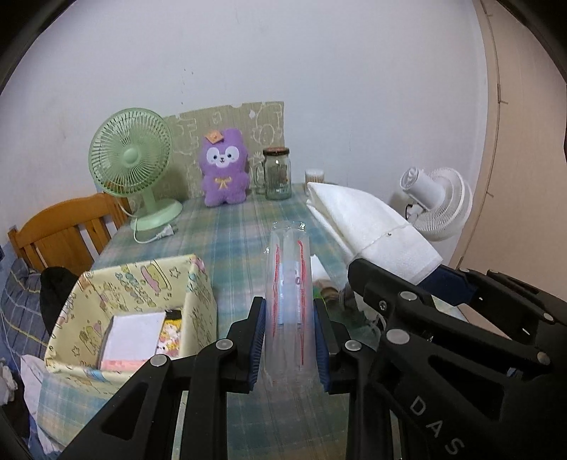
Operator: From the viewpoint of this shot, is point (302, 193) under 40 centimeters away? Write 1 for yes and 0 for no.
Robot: 0
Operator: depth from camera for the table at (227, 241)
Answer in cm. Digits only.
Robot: 44.4
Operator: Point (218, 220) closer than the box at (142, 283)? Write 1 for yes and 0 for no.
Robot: 0
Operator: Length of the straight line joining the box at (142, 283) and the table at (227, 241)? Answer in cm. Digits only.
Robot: 22.3
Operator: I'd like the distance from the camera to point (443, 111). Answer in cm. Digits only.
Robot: 61.7
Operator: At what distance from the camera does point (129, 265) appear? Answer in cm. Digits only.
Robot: 22.7
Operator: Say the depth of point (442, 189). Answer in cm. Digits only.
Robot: 60.6
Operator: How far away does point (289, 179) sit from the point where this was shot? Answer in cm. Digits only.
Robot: 59.4
